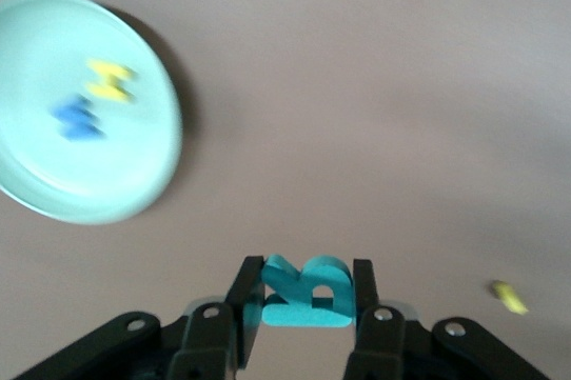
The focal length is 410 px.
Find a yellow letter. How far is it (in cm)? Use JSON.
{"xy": [110, 79], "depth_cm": 34.8}
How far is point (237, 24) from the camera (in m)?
0.34
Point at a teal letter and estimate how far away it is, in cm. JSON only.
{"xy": [309, 292], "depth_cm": 14.7}
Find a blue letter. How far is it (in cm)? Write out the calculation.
Pixel: (77, 119)
Endpoints: (67, 101), (86, 139)
Size in pixels = √((86 − 67)² + (139 − 101)²) = 42 px
True size ≈ 3.7 cm
Distance = focal length × true size / size in pixels = 410 × 3.7 / 42 = 36.1 cm
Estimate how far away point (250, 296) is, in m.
0.13
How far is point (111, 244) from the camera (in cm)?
40.4
